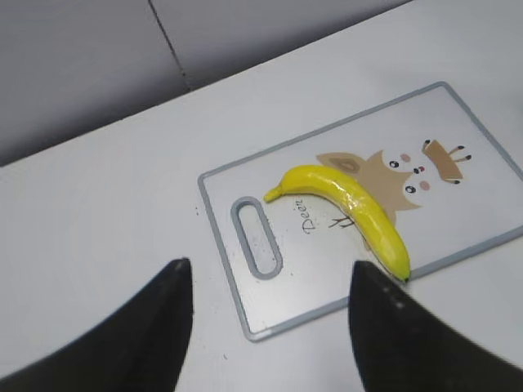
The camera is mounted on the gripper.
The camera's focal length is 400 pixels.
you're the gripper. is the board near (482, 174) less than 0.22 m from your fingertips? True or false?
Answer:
False
